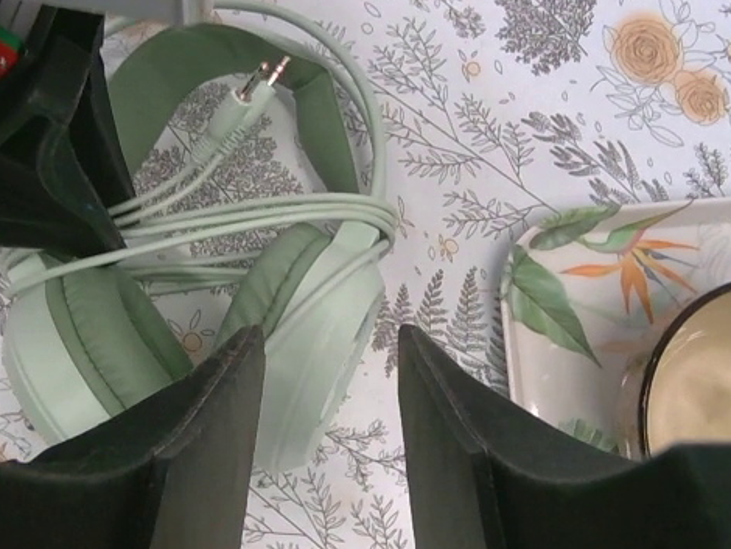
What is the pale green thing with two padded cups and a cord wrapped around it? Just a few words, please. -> A pair of headphones
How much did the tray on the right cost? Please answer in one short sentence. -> I can't tell the tray's price from a photo.
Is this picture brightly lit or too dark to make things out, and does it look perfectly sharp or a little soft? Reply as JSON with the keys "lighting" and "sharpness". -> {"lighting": "brightly lit", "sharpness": "a little soft"}
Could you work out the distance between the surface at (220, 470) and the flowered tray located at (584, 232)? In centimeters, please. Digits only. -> 27.7
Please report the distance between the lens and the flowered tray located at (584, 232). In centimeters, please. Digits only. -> 32.8
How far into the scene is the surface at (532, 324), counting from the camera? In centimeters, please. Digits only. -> 32.1
